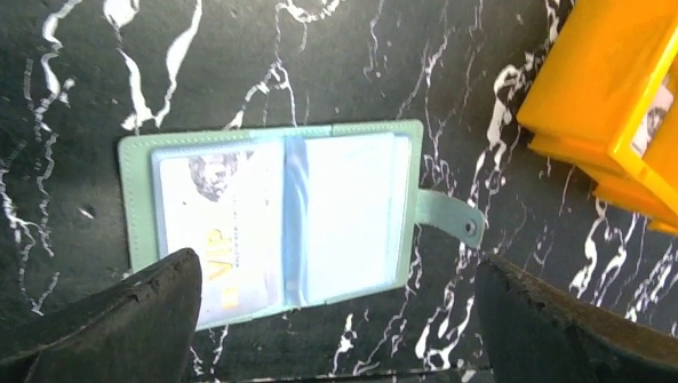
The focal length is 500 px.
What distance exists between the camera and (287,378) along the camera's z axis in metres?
0.299

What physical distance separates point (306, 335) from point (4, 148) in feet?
0.599

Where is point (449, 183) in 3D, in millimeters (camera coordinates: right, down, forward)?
(70, -5, 310)

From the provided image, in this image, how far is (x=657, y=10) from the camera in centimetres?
25.6

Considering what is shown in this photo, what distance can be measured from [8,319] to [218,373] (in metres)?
0.108

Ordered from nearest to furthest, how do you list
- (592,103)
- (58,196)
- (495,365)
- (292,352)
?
(495,365), (58,196), (592,103), (292,352)

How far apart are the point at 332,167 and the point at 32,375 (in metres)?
0.193

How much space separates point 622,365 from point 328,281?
0.215m

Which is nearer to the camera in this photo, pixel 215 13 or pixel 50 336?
pixel 50 336

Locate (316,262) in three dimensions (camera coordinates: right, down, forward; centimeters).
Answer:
(-1.2, 3.9, 27.0)

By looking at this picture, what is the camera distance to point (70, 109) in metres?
0.203

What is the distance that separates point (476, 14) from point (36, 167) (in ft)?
0.768

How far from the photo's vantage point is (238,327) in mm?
271

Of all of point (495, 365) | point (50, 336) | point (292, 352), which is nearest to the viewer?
point (50, 336)

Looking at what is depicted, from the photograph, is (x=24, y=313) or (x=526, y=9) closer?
(x=24, y=313)

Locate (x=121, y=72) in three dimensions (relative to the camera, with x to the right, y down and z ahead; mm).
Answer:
(-91, -50, 208)

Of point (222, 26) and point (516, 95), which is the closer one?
point (222, 26)

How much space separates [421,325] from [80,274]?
21.3cm

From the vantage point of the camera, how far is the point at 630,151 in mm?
251

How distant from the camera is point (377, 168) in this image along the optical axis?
26.8cm

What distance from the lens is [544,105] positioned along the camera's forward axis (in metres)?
0.298

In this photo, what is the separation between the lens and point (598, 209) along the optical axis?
388 millimetres

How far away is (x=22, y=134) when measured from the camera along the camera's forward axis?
198mm
